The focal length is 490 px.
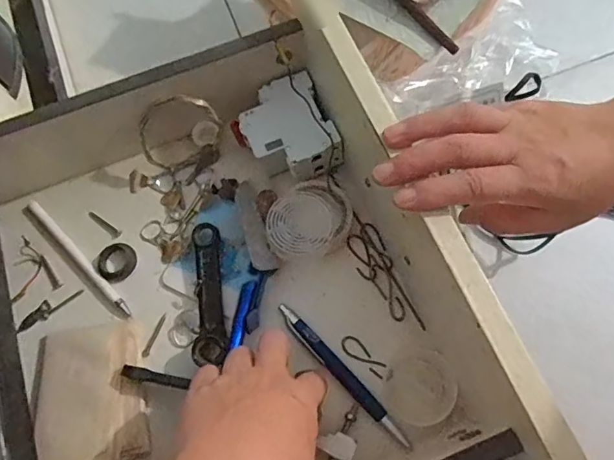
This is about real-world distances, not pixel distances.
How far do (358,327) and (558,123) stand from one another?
0.634 ft

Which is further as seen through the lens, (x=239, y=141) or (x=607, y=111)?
(x=239, y=141)

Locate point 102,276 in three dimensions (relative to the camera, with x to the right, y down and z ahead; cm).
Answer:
(-16.2, 3.7, 38.9)

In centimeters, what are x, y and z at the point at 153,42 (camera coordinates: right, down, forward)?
(-19.6, -24.0, 62.7)

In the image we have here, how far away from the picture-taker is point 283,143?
0.38m

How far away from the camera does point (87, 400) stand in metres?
0.35

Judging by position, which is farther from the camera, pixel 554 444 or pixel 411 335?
pixel 411 335

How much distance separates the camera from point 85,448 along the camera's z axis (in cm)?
33.6

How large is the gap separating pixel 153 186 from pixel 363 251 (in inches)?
7.30

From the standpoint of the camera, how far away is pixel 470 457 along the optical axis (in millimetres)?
266

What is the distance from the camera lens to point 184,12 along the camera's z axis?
0.69 metres

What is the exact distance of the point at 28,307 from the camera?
1.263 feet

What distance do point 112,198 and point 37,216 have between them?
6.1 centimetres

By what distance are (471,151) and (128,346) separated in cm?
27.7

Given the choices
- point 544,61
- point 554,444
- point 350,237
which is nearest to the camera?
point 554,444

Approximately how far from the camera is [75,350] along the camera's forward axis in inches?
14.45

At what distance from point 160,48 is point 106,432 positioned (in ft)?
1.55

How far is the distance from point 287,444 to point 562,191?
0.655ft

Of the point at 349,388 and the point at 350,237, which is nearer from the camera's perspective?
the point at 349,388

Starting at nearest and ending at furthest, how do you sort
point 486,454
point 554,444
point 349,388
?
1. point 554,444
2. point 486,454
3. point 349,388

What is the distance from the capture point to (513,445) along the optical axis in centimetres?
26.6

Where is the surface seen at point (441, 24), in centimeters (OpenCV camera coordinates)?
(12.1, -18.4, 43.9)

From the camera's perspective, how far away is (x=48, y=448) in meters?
0.34
